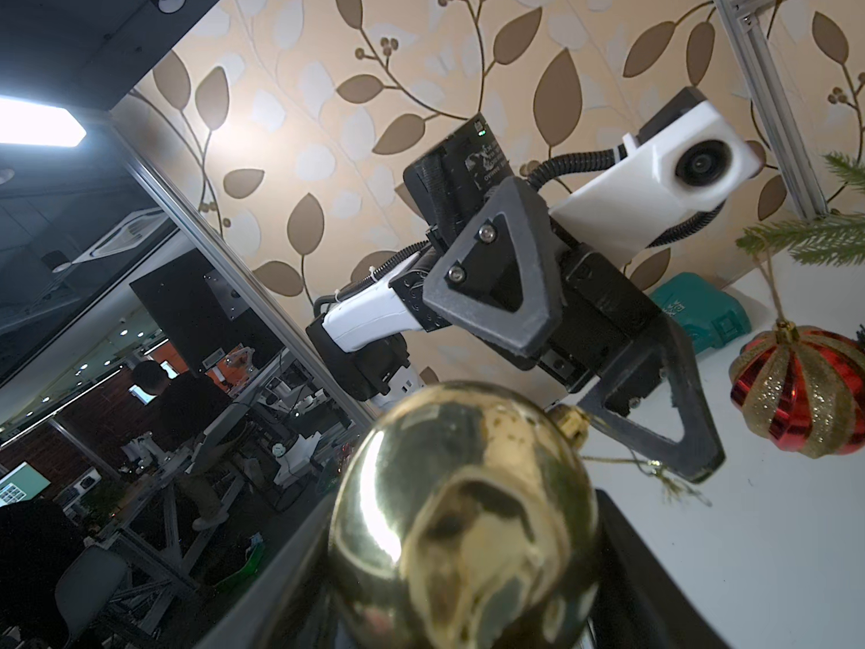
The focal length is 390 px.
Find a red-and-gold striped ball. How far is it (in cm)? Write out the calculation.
Location: (808, 392)
Edge pixels: (791, 450), (828, 331)
Size in the image = √((828 − 791)² + (450 − 331)²) = 125 px
True size ≈ 7.2 cm
Distance from the camera = focal length × true size / size in the image = 390 × 7.2 / 125 = 22.5 cm
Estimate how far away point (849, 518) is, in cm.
40.3
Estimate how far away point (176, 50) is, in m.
0.662
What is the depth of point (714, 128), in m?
0.171
